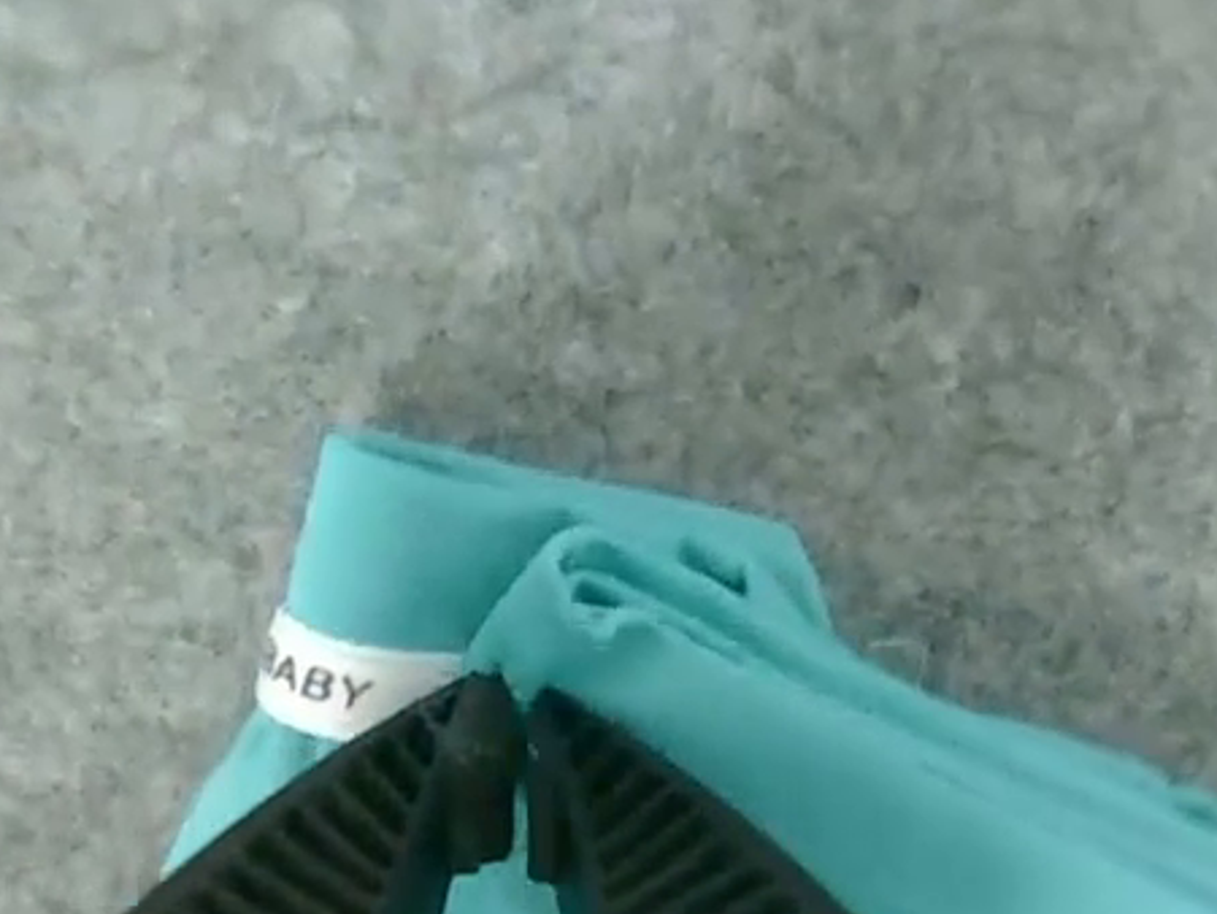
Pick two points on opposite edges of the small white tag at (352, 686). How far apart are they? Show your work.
Actual size ≈ 1.7 cm
Endpoints: (260, 663), (414, 702)
Size in the image = √((414 − 260)² + (702 − 663)²) = 159 px
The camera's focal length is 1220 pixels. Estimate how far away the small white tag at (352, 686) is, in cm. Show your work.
Distance from the camera = focal length × actual size ÷ size in the image = 1220 × 1.7 ÷ 159 = 13.0 cm
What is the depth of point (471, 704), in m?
0.12
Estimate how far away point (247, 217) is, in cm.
12.8
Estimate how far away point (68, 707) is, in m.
0.13
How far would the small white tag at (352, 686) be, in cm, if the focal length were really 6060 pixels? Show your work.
Distance from the camera = focal length × actual size ÷ size in the image = 6060 × 1.7 ÷ 159 = 64.8 cm
